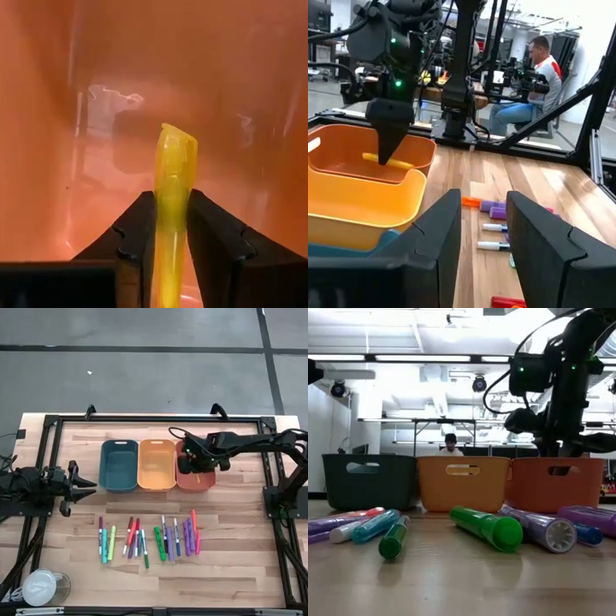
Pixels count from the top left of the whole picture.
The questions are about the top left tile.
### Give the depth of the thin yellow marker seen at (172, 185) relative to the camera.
Approximately 10 cm.

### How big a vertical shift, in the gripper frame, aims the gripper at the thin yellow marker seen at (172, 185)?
Target offset 1 cm up.

